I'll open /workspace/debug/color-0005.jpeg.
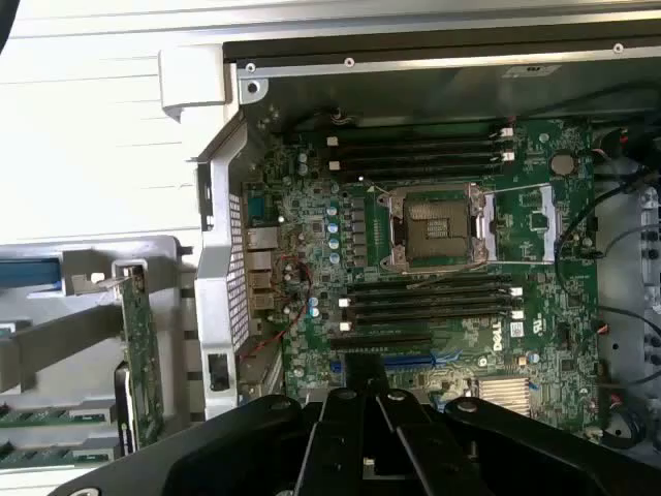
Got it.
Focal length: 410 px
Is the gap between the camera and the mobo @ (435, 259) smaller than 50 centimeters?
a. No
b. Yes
b
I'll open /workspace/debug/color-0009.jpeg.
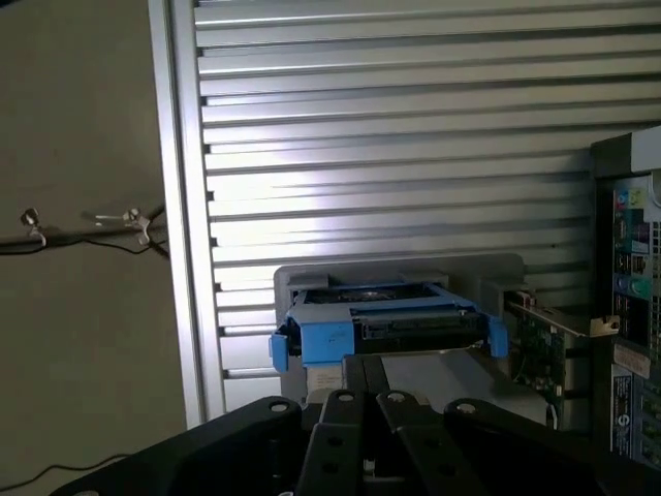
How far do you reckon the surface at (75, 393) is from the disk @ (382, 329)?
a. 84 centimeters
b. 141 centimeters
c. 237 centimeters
b
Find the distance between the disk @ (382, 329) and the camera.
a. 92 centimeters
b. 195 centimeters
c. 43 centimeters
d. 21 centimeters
d
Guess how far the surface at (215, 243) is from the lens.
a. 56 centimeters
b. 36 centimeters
b
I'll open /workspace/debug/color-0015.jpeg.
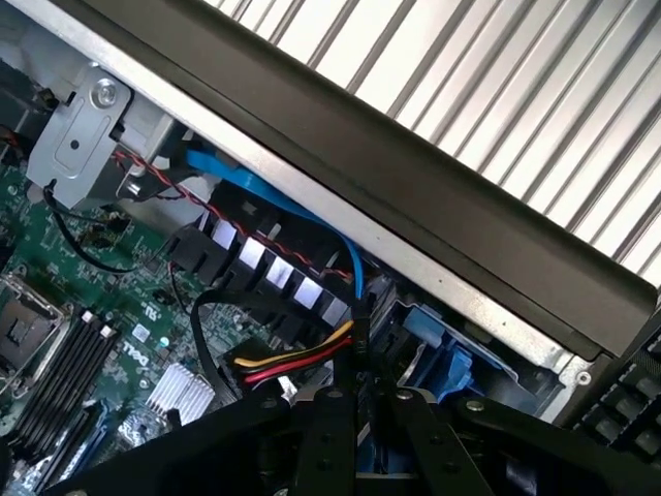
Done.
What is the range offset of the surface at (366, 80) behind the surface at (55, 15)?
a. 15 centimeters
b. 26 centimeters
a
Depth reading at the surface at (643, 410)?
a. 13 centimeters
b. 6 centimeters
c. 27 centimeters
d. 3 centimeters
c
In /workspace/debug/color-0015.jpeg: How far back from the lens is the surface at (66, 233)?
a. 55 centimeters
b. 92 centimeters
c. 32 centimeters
c
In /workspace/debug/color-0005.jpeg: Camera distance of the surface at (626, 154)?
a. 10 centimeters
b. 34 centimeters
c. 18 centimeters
b
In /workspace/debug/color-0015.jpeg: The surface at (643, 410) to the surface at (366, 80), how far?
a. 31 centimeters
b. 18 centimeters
a
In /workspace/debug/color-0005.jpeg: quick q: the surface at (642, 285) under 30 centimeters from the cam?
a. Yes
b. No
b
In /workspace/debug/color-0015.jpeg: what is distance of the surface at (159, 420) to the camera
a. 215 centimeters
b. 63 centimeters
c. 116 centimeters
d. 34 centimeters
d
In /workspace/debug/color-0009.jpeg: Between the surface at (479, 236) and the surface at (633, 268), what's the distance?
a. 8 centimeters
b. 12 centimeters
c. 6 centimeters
b
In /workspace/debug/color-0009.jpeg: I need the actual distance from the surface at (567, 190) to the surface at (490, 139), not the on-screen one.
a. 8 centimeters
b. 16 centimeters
a
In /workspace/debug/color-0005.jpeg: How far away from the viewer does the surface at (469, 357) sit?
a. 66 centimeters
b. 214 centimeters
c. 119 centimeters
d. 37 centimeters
d
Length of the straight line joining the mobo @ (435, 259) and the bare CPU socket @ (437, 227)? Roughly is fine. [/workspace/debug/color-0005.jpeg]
3 centimeters
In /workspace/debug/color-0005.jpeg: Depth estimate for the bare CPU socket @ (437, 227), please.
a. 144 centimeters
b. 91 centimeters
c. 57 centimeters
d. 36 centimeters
d
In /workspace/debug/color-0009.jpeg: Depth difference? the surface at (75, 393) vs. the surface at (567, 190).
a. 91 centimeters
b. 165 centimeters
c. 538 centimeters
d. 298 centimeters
a
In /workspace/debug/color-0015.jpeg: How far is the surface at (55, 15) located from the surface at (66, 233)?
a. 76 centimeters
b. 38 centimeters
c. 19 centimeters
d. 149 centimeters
c
